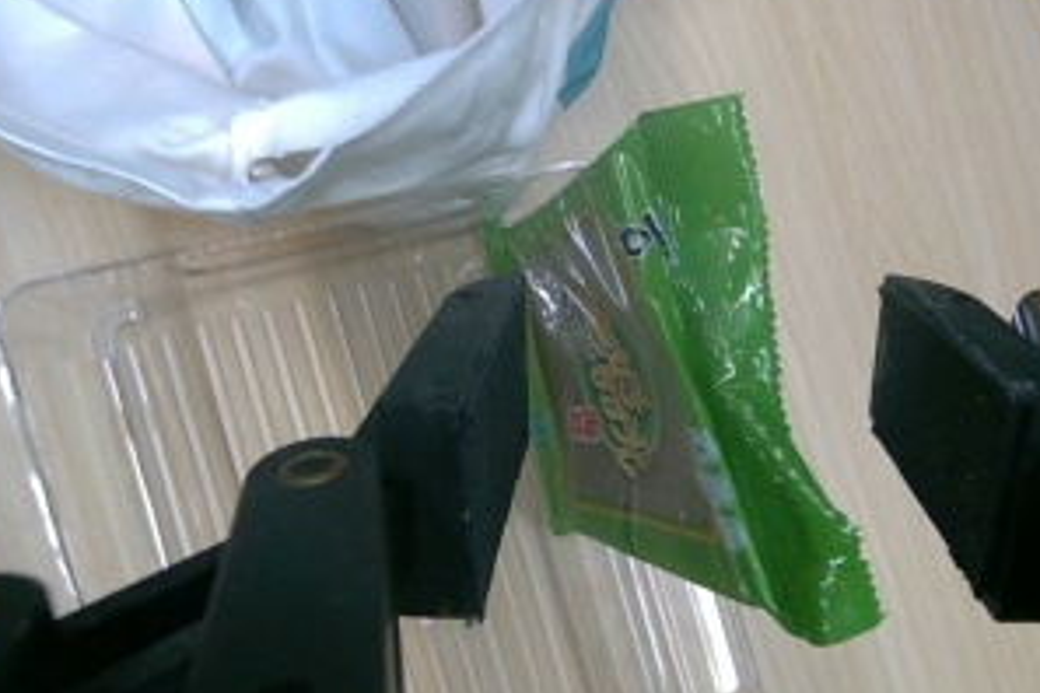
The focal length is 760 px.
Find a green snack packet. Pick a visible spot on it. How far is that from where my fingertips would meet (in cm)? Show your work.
Where the fingertips would meet: pixel (696, 327), depth ≈ 11.2 cm
Green snack packet: pixel (681, 481), depth ≈ 18.5 cm
Ahead = object depth − fingertip depth = 18.5 − 11.2 = 7.3 cm
Right of the fingertips ≈ 0.2 cm
Down from the fingertips ≈ 4.2 cm
Total distance = √(ahead² + right² + down²) = √(7.3² + 0.2² + 4.2²) = 8.4 cm
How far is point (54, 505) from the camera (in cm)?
22.8
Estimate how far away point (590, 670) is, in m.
0.283
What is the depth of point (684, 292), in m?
0.161
